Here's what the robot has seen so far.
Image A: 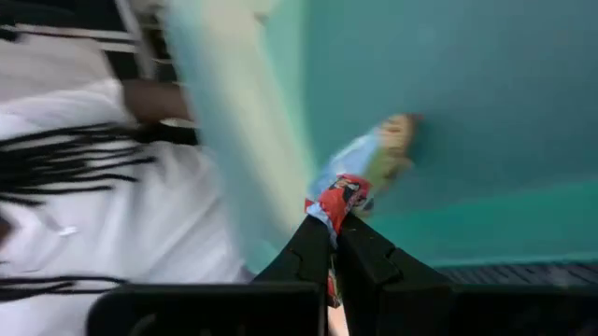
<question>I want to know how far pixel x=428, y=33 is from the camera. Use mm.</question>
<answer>144 mm</answer>
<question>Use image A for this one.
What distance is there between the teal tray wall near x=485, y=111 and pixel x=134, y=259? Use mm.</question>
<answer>501 mm</answer>
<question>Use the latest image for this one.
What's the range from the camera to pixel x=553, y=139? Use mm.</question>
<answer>120 mm</answer>
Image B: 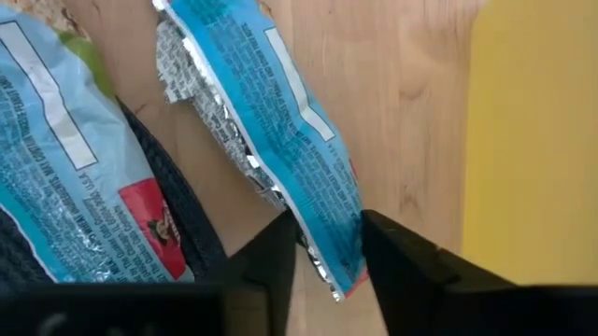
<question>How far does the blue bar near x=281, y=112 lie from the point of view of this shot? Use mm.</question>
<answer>92 mm</answer>
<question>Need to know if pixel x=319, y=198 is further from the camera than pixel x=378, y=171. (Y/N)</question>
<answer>N</answer>
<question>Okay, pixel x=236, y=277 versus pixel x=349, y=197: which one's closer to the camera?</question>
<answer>pixel x=236, y=277</answer>
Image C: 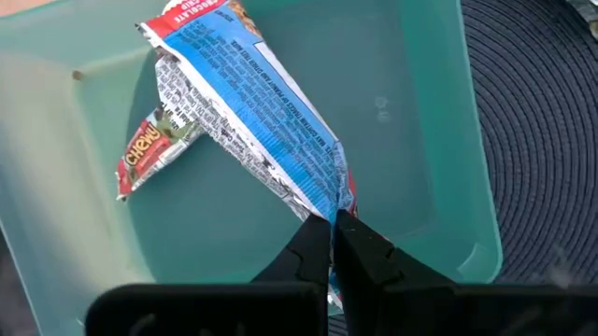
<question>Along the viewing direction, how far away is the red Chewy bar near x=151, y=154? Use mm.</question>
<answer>196 mm</answer>
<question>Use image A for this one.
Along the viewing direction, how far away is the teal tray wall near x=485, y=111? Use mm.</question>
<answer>134 mm</answer>
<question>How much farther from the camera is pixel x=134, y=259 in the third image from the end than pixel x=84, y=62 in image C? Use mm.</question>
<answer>254 mm</answer>
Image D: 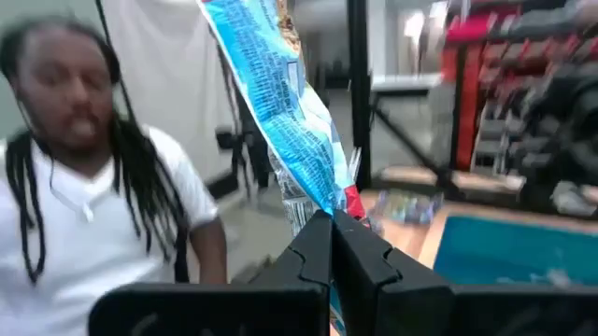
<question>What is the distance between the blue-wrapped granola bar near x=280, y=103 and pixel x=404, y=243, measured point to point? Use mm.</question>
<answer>503 mm</answer>
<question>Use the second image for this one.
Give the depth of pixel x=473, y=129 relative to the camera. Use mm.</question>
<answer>133 mm</answer>
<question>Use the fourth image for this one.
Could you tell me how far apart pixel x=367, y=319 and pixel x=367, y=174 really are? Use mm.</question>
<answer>690 mm</answer>
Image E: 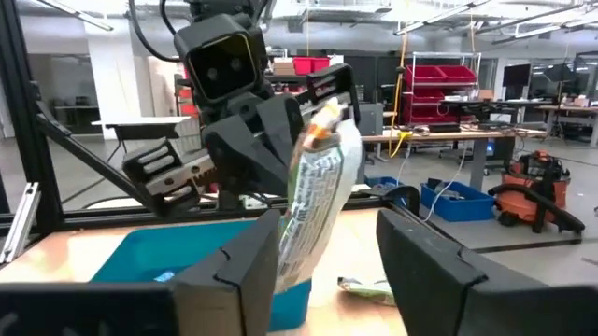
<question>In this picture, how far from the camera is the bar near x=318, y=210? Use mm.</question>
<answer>139 mm</answer>
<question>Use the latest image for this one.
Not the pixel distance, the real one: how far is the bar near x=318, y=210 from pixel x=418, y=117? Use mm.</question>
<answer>4768 mm</answer>
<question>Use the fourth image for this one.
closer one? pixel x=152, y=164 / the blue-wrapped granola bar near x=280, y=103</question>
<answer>the blue-wrapped granola bar near x=280, y=103</answer>
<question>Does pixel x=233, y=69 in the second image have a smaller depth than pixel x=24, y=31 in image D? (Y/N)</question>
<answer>Y</answer>
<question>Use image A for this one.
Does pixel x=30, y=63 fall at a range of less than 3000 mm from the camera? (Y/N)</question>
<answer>Y</answer>
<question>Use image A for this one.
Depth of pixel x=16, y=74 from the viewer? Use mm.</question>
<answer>1428 mm</answer>
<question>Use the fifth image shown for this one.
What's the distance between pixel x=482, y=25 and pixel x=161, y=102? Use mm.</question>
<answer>5309 mm</answer>
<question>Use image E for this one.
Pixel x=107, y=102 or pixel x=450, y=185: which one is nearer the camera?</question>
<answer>pixel x=450, y=185</answer>
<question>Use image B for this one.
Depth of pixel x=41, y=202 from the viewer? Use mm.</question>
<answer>76 mm</answer>
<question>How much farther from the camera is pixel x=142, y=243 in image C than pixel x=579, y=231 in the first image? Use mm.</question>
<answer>104 mm</answer>
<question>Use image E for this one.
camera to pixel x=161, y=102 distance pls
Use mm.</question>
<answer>4878 mm</answer>
